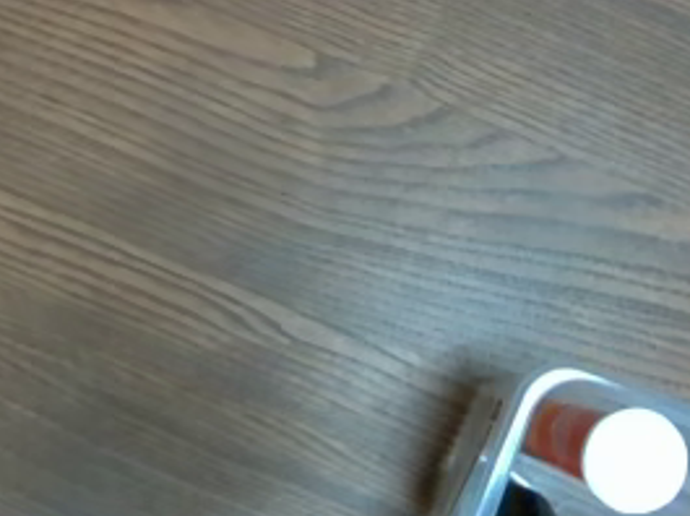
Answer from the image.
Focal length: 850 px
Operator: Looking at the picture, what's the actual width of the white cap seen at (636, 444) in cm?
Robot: 3.4 cm
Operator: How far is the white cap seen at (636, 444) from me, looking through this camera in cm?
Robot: 27.8 cm
